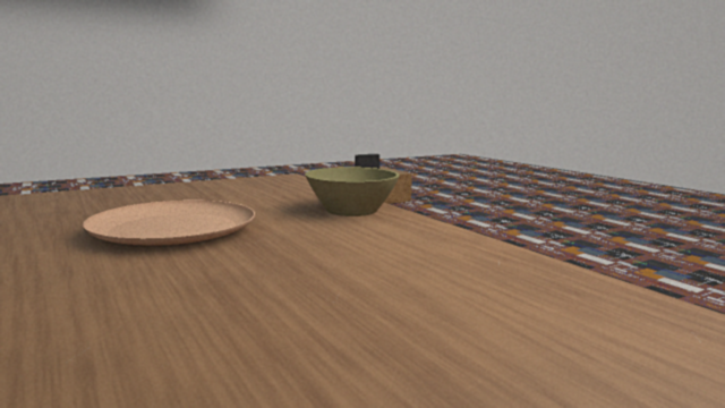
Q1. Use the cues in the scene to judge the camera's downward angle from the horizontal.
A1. Approx. 12°.

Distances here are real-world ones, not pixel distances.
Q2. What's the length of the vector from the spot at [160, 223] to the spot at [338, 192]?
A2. Approx. 18.8 cm.

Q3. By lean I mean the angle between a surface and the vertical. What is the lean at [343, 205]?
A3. Approx. 34°.

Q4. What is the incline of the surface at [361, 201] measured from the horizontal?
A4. Approx. 58°.

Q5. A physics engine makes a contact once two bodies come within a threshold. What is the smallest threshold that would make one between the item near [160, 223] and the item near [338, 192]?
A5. Approx. 7.5 cm.

